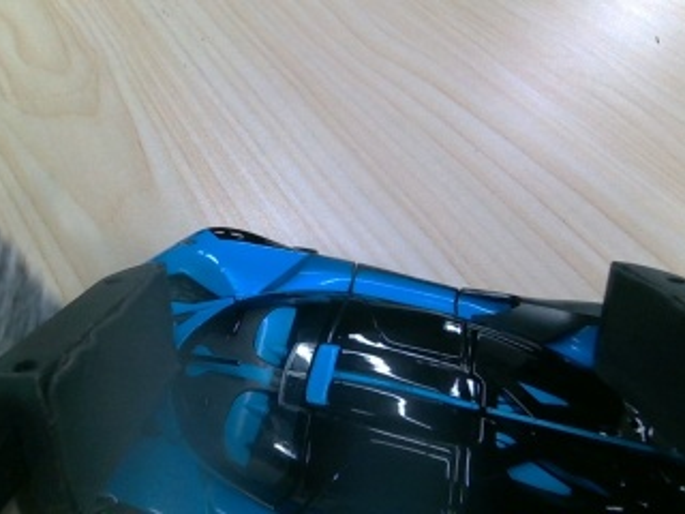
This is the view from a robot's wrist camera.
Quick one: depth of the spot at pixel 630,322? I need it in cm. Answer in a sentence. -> The spot at pixel 630,322 sits about 7.8 centimetres away.
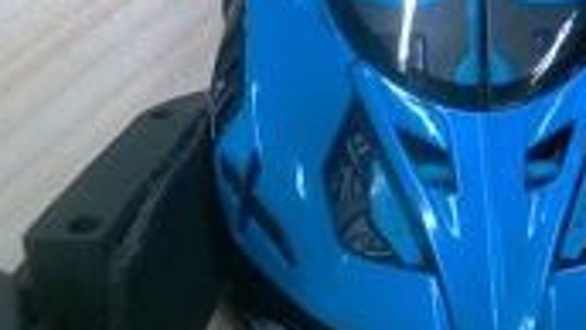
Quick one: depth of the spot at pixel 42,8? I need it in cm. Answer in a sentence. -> The spot at pixel 42,8 sits about 13.2 centimetres away.
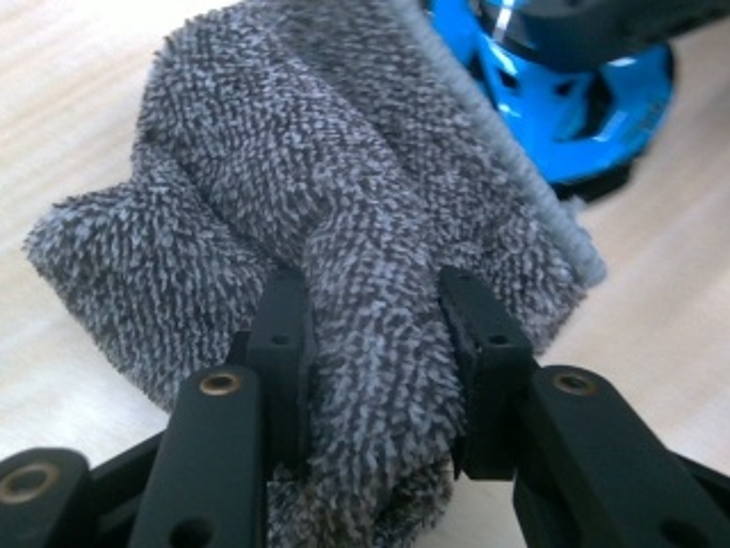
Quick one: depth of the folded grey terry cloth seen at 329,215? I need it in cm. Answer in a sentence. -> The folded grey terry cloth seen at 329,215 sits about 8.9 centimetres away.
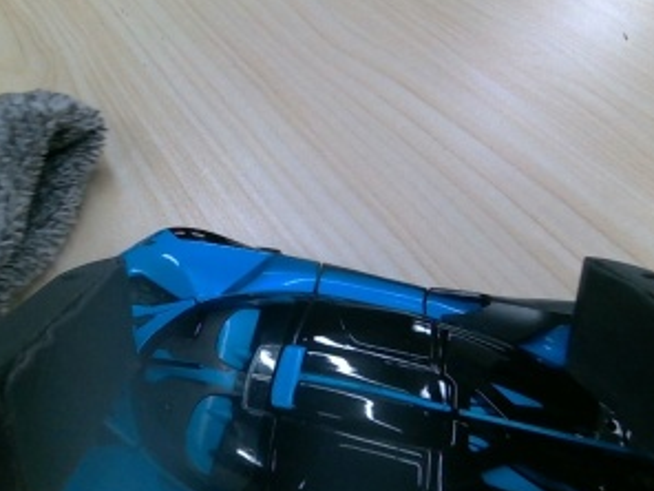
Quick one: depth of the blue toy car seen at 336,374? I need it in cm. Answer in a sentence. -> The blue toy car seen at 336,374 sits about 8.3 centimetres away.
